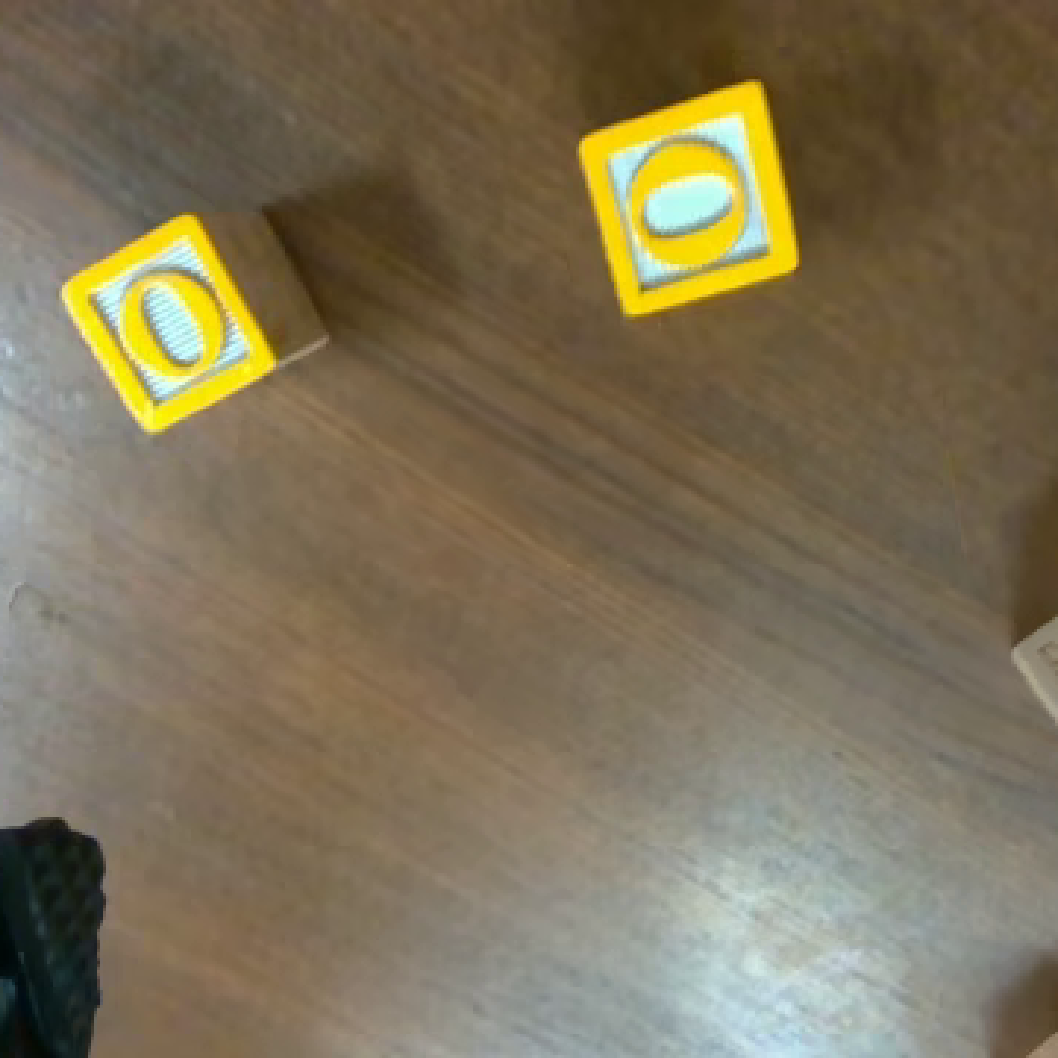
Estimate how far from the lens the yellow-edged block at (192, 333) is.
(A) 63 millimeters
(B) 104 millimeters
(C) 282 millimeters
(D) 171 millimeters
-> (D)
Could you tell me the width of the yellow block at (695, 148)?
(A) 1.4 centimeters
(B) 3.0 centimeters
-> (B)
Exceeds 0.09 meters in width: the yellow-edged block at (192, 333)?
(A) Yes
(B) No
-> (B)
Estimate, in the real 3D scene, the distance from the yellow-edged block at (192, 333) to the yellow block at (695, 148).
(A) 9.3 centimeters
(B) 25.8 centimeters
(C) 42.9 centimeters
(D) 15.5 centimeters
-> (A)
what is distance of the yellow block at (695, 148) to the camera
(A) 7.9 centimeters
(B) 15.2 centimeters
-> (B)
